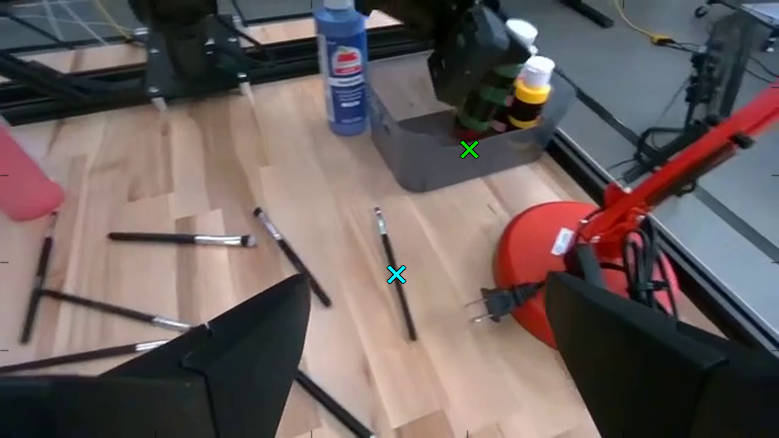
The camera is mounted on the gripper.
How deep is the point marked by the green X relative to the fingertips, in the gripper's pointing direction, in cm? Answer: 29.5 cm
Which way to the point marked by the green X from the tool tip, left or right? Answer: right
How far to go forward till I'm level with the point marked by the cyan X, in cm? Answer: 20.9 cm
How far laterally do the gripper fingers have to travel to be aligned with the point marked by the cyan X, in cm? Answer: 1.2 cm to the left
